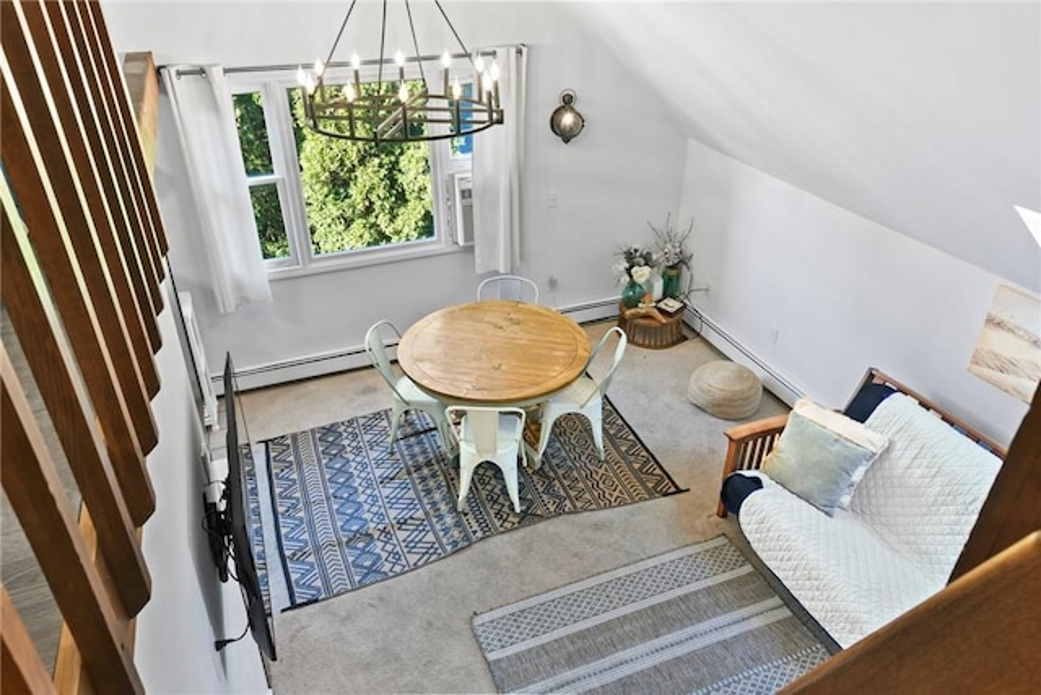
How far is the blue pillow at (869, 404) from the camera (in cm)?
391.0
